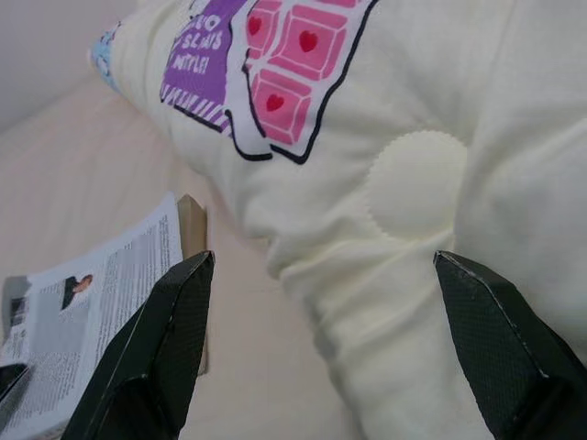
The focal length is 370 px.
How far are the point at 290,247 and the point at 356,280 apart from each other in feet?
0.10

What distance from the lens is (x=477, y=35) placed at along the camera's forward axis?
0.09 meters

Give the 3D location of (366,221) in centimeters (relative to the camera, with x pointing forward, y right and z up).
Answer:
(12.9, 2.5, -0.2)

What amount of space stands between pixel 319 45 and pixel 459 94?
5.3 centimetres

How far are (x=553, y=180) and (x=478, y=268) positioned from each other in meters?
0.03

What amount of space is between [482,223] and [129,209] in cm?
31.2

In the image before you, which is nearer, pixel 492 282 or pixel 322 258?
pixel 492 282

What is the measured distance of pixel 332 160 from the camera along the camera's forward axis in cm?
13.2

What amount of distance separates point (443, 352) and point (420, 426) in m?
0.02

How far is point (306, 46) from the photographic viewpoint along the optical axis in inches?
5.25

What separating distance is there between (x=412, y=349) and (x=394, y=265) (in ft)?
0.09

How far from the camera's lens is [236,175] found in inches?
6.46

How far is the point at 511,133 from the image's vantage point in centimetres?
8.8

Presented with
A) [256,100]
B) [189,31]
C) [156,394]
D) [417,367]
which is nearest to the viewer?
[156,394]

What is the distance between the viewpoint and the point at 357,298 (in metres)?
0.13

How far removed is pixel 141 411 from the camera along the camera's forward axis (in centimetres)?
6.7

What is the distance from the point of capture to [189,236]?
0.26m

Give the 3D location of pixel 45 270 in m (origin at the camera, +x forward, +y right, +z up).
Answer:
(0.335, -0.225, -0.051)

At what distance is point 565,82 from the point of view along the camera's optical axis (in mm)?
81

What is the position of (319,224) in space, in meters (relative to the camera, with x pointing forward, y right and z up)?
(0.137, 0.009, -0.004)

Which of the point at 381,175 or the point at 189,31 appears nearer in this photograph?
the point at 381,175

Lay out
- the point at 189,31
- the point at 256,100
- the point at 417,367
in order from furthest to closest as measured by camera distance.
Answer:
the point at 189,31 → the point at 256,100 → the point at 417,367
